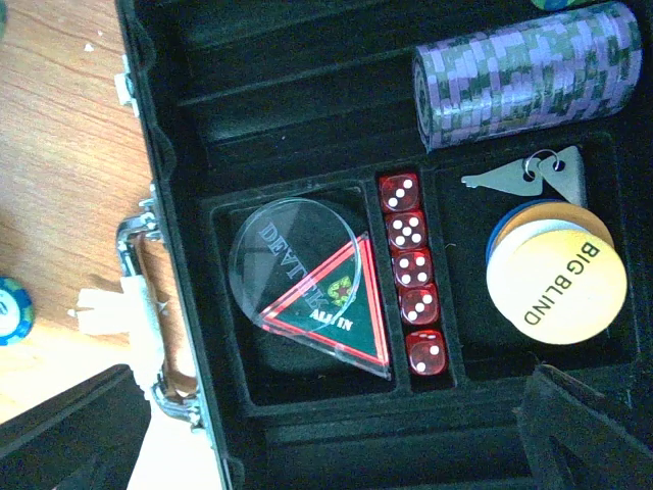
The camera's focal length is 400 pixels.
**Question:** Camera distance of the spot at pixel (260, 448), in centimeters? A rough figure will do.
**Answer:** Somewhere near 20 centimeters.

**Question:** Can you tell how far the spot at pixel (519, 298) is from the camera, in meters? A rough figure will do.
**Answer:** Around 0.16 meters.

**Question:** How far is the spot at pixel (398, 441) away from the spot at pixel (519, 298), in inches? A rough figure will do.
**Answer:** Roughly 4 inches in a straight line.

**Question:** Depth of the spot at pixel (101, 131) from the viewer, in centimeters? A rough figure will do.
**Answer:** I'd estimate 21 centimeters.

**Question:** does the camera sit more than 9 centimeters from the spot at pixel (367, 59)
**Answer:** Yes

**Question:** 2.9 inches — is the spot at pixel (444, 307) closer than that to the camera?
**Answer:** No

